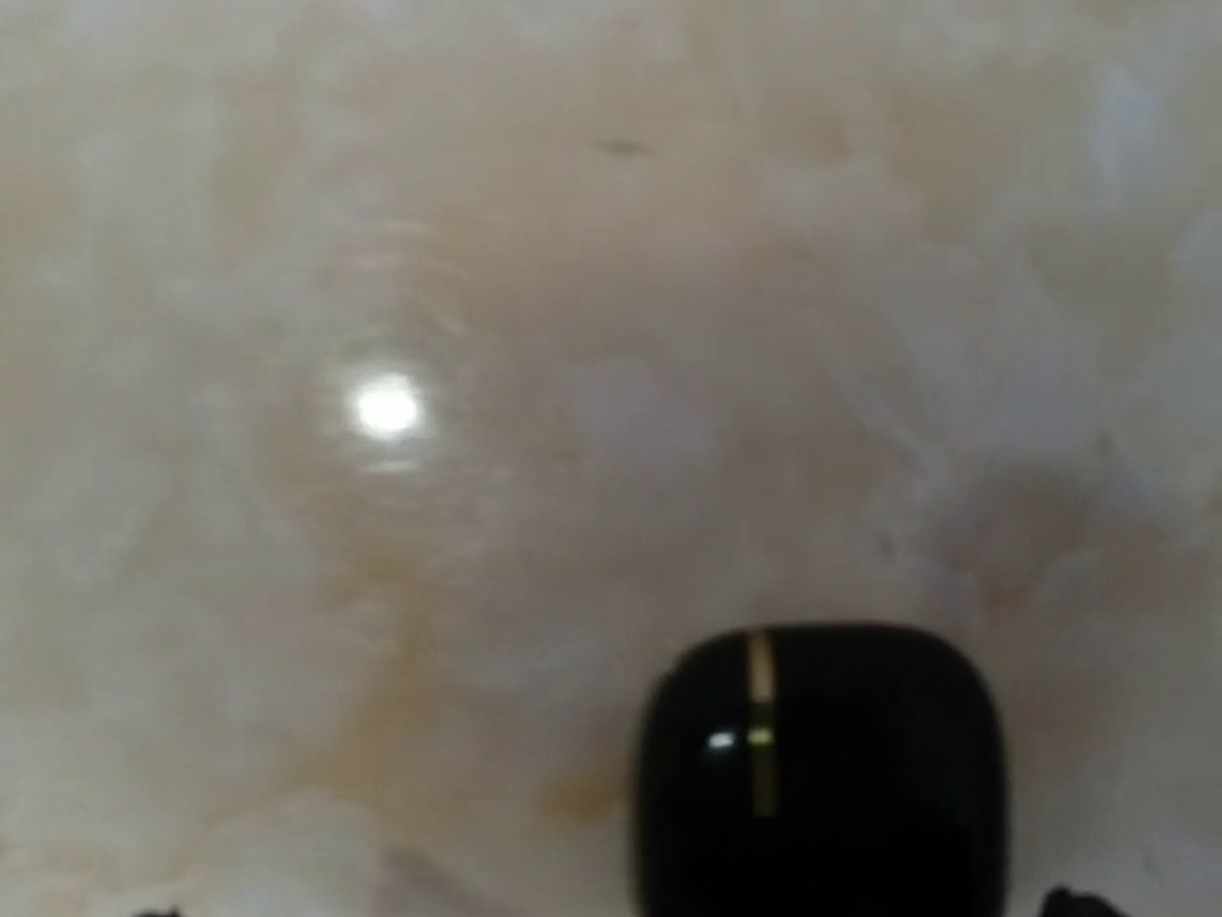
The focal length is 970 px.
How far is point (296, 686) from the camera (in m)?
0.131
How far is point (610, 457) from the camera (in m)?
0.129
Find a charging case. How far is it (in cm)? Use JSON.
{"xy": [821, 774], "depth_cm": 10.1}
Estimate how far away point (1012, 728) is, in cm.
12.2
